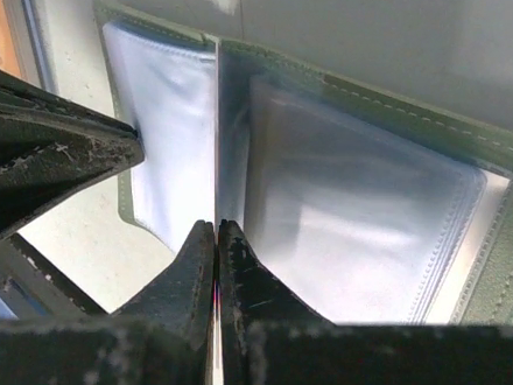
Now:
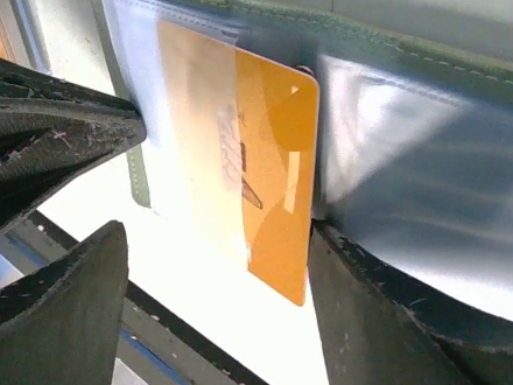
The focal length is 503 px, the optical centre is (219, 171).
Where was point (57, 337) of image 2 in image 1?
on the gripper
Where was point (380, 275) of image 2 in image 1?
on the gripper
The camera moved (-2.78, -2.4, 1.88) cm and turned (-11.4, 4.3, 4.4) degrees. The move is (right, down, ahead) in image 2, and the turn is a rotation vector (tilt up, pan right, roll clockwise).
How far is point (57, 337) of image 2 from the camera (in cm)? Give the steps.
In image 1: it moves with the camera, so can't triangulate
Estimated depth: about 8.0 cm
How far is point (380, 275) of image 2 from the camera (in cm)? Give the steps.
In image 1: it moves with the camera, so can't triangulate
Estimated depth: about 9.8 cm
